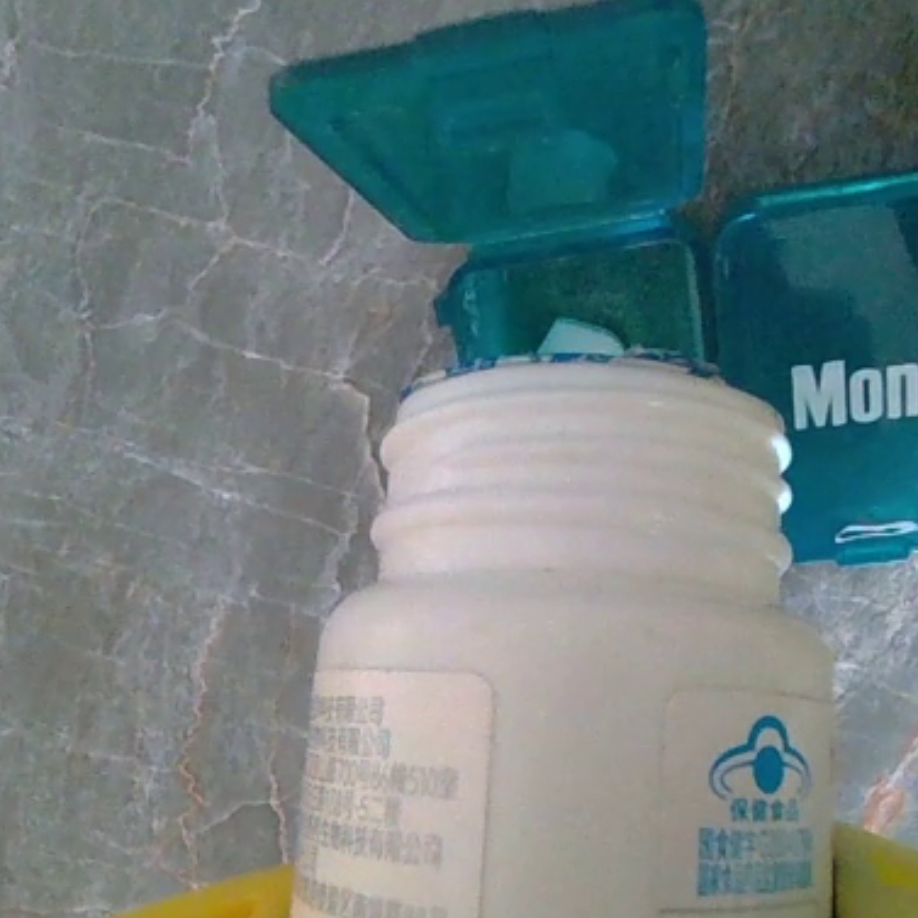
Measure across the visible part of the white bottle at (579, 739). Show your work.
Physical span: about 3.9 cm
Edge pixels: (311, 733), (829, 745)
Apparent span = sqrt((829 - 311)^2 + (745 - 733)^2) = 518 px
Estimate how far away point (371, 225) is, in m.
0.119
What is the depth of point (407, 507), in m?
0.072
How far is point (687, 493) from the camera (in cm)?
7.0
